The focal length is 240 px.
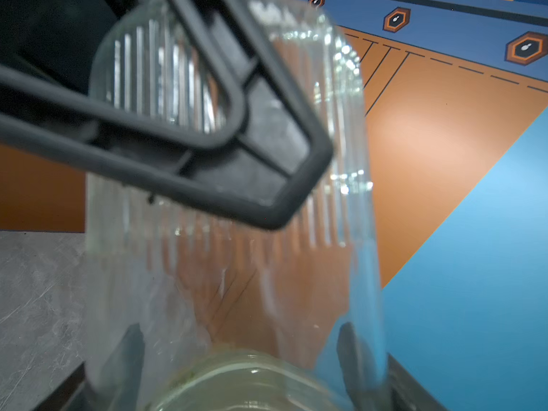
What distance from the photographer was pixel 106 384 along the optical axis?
6.6 cm

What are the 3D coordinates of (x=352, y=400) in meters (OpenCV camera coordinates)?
(0.024, 0.058, 0.084)

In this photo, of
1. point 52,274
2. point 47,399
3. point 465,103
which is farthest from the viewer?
point 52,274

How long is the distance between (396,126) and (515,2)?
0.22 metres

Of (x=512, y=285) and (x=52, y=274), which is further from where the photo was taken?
(x=52, y=274)

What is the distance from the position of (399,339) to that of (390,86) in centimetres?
41.6

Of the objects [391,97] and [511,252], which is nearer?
[511,252]

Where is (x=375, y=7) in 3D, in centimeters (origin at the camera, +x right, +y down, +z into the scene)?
(20.1, -37.3, 50.8)

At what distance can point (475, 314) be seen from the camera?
0.40 meters

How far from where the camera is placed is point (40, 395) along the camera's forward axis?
12.69 inches

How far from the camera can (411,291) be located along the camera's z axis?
1.420ft

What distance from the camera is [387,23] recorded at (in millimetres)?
494

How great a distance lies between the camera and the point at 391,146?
46.9 cm

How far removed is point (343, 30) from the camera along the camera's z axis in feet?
1.76

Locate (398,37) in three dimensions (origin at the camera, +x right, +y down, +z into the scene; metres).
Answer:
(0.230, -0.296, 0.482)

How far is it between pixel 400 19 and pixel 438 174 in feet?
0.94

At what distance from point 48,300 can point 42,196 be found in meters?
0.25

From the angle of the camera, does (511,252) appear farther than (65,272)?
No

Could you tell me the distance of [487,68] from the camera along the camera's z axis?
0.42 meters

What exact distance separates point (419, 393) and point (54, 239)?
751mm

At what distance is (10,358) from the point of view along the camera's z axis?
12.98 inches

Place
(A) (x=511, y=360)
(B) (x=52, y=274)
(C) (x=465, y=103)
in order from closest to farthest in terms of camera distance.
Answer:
1. (A) (x=511, y=360)
2. (C) (x=465, y=103)
3. (B) (x=52, y=274)

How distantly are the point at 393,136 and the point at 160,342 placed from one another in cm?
49.7
